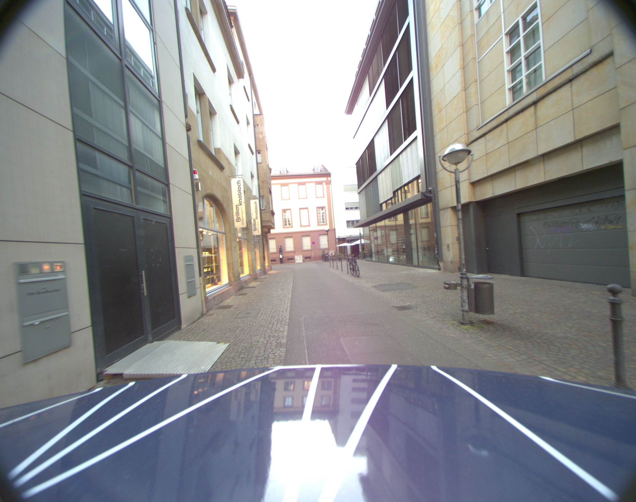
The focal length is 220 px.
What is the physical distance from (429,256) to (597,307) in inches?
360

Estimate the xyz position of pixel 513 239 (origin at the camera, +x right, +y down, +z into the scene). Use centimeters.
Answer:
(713, -51, 818)

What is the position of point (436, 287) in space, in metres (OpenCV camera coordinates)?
(4.48, 1.31, 8.56)

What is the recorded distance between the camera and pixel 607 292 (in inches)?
229

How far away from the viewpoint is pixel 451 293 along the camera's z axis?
13.8 feet

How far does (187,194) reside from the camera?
557 centimetres

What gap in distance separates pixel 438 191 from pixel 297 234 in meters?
25.6

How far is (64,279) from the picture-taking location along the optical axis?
252 centimetres

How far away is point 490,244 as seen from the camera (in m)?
9.22

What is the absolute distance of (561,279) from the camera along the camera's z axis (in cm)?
690

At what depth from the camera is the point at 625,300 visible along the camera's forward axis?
16.9 feet

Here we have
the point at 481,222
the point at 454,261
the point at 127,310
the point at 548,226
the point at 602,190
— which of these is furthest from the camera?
the point at 454,261

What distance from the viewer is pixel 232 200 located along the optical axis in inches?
381

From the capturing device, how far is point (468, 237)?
9.86 meters

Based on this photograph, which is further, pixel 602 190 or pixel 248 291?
pixel 248 291

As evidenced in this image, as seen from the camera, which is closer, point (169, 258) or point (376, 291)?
point (169, 258)

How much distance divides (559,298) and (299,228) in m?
31.1

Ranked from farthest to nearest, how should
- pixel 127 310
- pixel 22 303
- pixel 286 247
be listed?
pixel 286 247, pixel 127 310, pixel 22 303

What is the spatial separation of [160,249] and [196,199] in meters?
2.41

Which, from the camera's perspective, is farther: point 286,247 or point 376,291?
point 286,247

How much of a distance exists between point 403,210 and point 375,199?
587 centimetres

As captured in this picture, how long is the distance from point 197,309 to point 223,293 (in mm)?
2772

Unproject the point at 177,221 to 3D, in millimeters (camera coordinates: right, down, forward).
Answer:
(-3184, -727, 5015)
